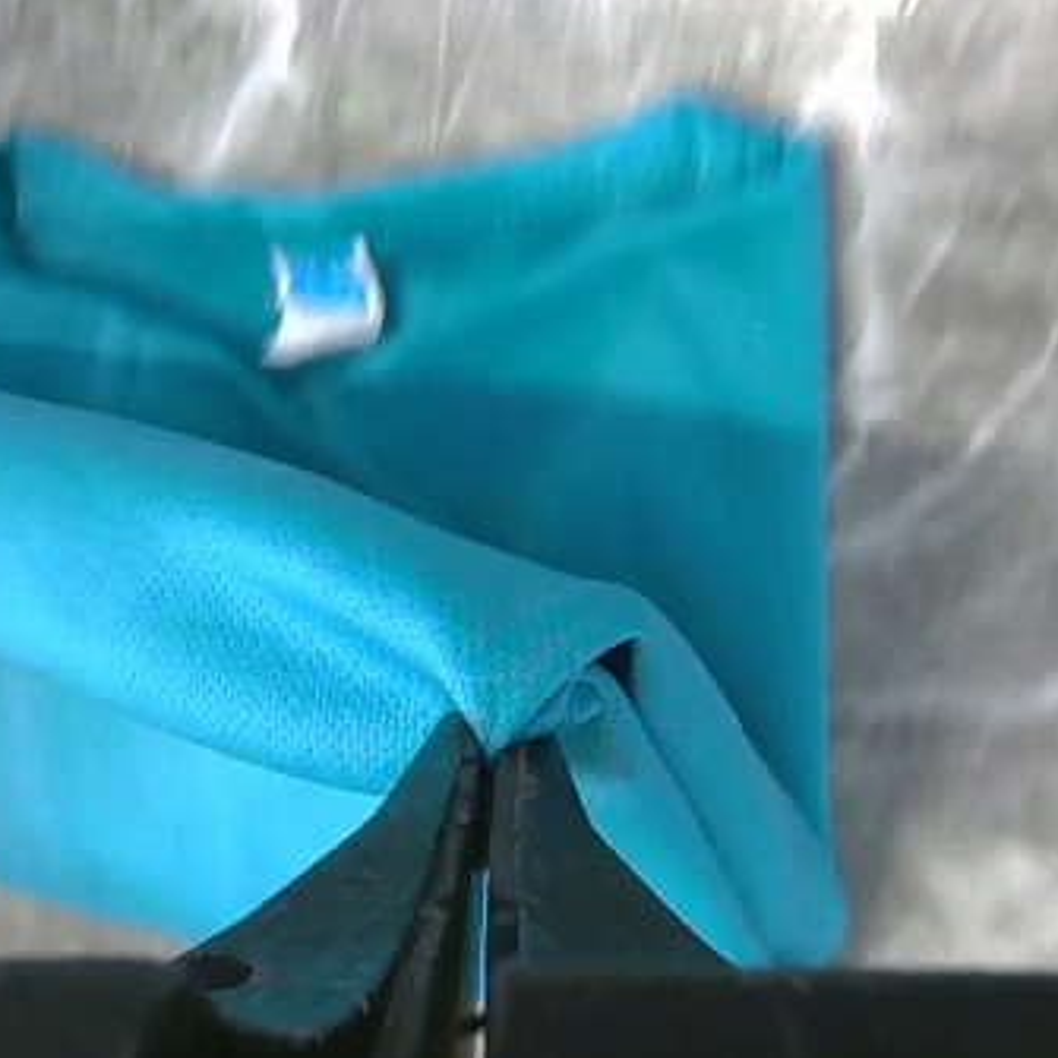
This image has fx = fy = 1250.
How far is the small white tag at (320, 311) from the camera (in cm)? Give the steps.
Actual size ≈ 2.1 cm
Endpoints: (314, 249), (326, 356)
Apparent size = √((326 - 314)² + (356 - 249)²) = 108 px
Depth = focal length · actual size / apparent size = 1250 · 2.1 / 108 = 24.3 cm
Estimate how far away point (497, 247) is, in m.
0.24
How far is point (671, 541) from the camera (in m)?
0.24
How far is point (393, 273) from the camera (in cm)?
24.6
